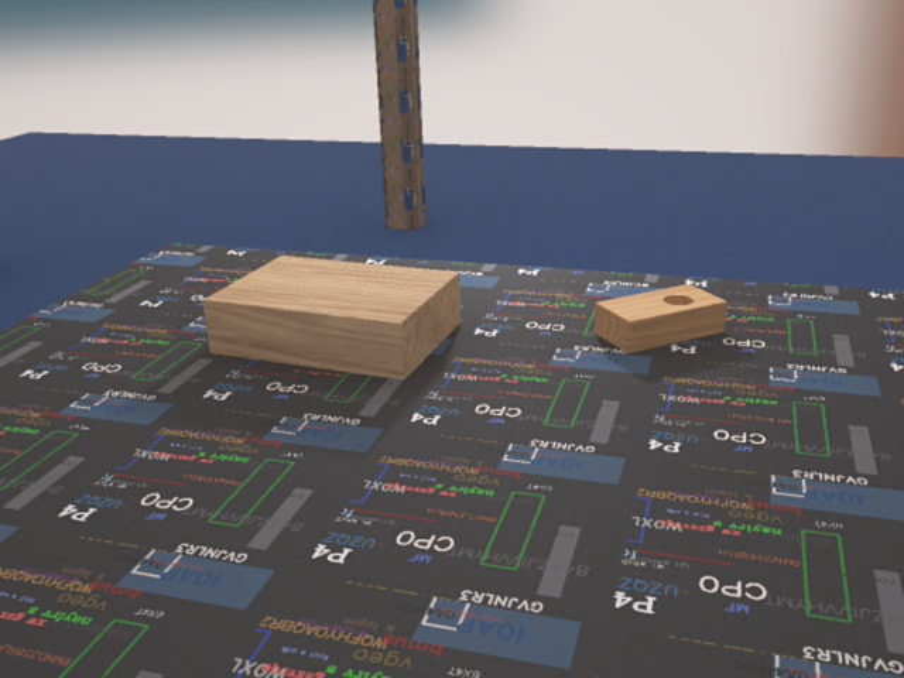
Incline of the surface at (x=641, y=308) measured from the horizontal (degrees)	0
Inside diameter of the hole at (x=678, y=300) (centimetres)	2.5
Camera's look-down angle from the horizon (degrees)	23
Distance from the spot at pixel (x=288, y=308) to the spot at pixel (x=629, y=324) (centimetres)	26.8
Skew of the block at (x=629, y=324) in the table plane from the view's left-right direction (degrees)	24
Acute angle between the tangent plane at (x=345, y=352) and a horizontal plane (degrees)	90
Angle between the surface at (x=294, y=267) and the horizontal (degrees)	0
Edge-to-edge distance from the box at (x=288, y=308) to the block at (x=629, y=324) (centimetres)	11.6
